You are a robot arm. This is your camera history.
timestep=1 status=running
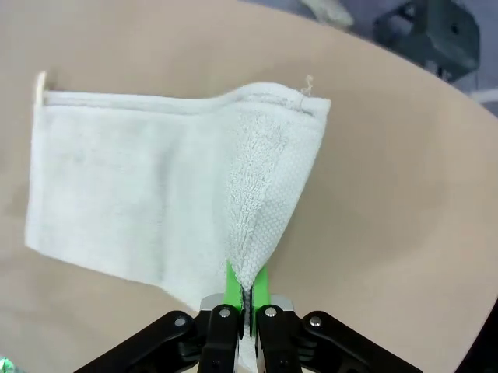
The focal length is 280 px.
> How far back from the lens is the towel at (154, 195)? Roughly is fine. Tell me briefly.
Depth: 260 millimetres.
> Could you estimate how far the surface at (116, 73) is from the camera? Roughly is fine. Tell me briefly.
Its depth is about 237 millimetres.
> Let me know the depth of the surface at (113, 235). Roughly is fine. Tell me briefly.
The surface at (113, 235) sits about 266 millimetres away.
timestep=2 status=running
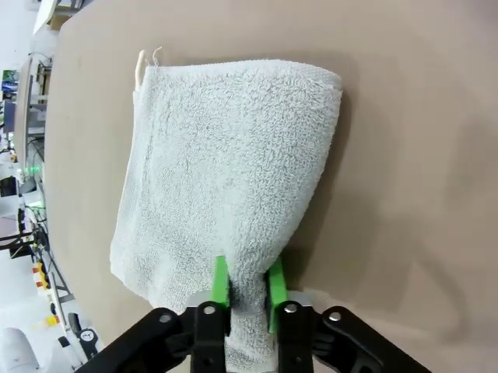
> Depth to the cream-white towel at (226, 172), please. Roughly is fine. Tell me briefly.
It's 136 millimetres away.
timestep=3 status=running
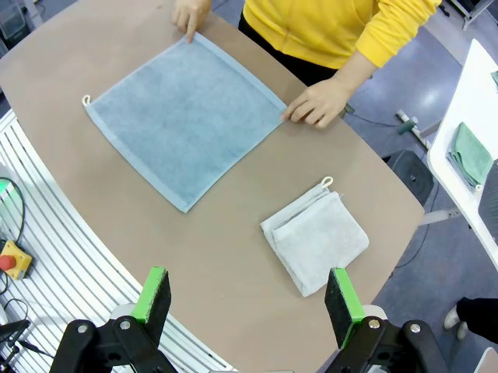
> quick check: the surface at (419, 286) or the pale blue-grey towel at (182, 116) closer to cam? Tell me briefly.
Closer: the pale blue-grey towel at (182, 116)
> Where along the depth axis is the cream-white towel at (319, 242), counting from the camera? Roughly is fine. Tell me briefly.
Roughly 556 millimetres.
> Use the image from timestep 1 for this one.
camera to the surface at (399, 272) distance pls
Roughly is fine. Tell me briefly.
282 millimetres, roughly.
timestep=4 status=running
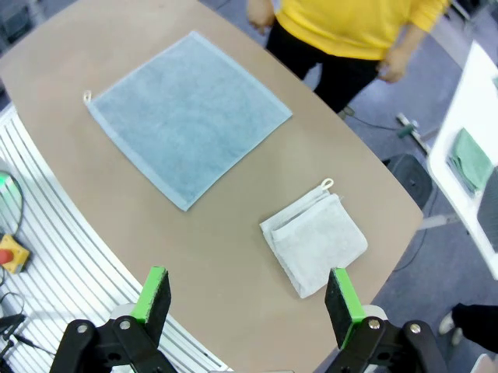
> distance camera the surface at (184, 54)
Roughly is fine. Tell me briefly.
Roughly 633 millimetres.
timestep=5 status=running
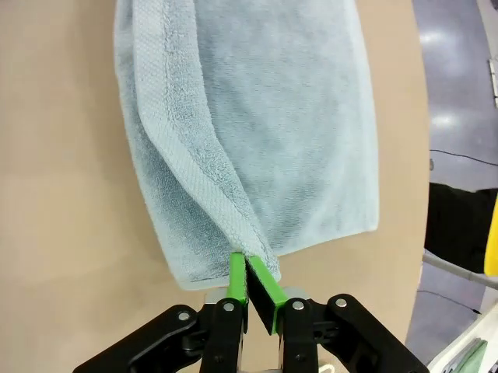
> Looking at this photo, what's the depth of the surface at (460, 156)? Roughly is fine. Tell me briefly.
1720 millimetres or so.
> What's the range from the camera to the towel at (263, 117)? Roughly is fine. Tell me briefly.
Roughly 231 millimetres.
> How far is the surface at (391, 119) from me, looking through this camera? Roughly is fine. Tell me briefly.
281 millimetres, roughly.
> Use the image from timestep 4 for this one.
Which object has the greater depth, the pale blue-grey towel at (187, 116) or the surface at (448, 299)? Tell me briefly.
That's the surface at (448, 299).
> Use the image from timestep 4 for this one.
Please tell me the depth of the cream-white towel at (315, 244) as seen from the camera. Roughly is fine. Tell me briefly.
Roughly 554 millimetres.
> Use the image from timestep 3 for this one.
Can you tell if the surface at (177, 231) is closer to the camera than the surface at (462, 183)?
yes
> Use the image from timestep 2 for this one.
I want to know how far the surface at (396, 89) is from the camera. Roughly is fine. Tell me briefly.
Around 104 millimetres.
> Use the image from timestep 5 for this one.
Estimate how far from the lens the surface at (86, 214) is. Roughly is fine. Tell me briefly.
I'd estimate 193 millimetres.
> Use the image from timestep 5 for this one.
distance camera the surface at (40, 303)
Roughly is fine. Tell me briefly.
183 millimetres or so.
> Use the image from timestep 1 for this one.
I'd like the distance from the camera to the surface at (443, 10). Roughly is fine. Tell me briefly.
Looks like 631 millimetres.
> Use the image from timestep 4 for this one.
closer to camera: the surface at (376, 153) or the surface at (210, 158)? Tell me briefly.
The surface at (210, 158) is in front.
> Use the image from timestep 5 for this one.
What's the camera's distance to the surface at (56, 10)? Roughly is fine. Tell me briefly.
That's 157 millimetres.
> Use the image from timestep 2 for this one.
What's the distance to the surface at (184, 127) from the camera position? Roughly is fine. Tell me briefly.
155 millimetres or so.
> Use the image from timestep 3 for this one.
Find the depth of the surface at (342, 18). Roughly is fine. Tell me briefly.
Roughly 578 millimetres from the viewpoint.
